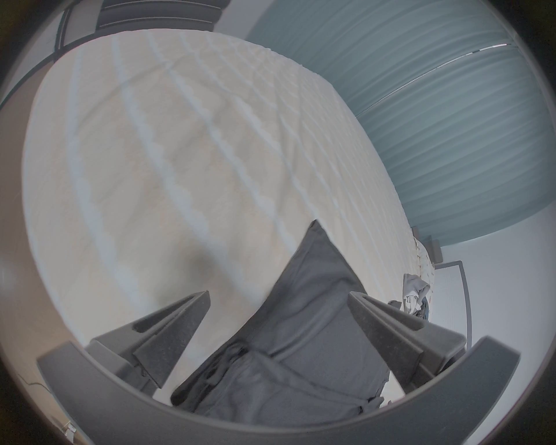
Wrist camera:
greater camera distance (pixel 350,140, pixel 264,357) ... pixel 350,140
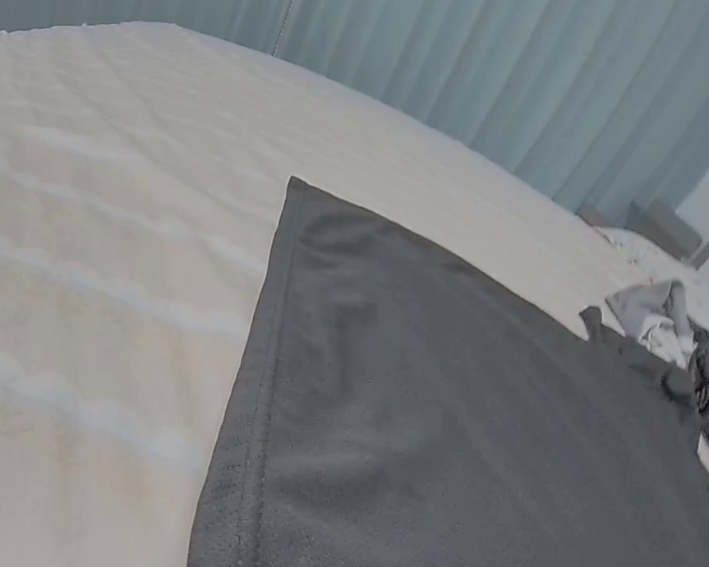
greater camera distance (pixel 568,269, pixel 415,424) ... pixel 568,269
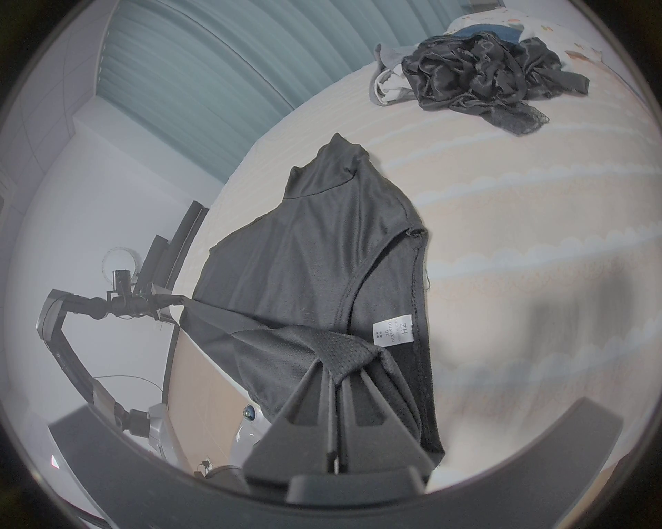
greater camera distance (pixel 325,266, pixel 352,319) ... pixel 325,266
